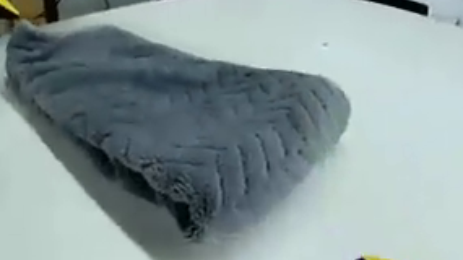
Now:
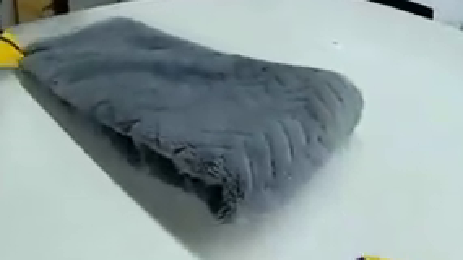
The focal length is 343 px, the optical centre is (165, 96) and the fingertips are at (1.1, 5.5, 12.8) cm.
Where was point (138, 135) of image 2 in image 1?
[111, 149]
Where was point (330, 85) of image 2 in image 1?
[315, 92]
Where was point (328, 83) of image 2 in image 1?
[313, 90]
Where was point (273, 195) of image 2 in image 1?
[245, 214]
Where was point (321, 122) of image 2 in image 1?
[302, 132]
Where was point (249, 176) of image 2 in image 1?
[218, 194]
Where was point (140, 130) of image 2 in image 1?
[112, 144]
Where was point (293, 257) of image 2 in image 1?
out of view
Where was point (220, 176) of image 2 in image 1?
[185, 194]
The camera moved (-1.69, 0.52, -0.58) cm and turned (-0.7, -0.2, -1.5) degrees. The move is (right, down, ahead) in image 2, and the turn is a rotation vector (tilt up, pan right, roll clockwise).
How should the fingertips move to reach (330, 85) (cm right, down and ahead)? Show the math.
Same point in image 1: (315, 92)
Lens distortion: too large to triangulate
Depth: about 25.0 cm
Right of the camera: about 13.1 cm
Down from the camera: about -0.9 cm
From the fingertips = (right, down, depth) - fingertips = (13.1, -0.9, 25.0) - (1.1, 5.5, 12.8) = (12.0, -6.4, 12.2) cm
Is that point where the fingertips would close? no
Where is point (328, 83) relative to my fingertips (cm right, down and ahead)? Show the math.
Same point in image 1: (313, 90)
Lens distortion: too large to triangulate
Depth: about 25.2 cm
Right of the camera: about 13.0 cm
Down from the camera: about -1.0 cm
From the fingertips = (right, down, depth) - fingertips = (13.0, -1.0, 25.2) - (1.1, 5.5, 12.8) = (11.9, -6.5, 12.4) cm
Is that point where the fingertips would close? no
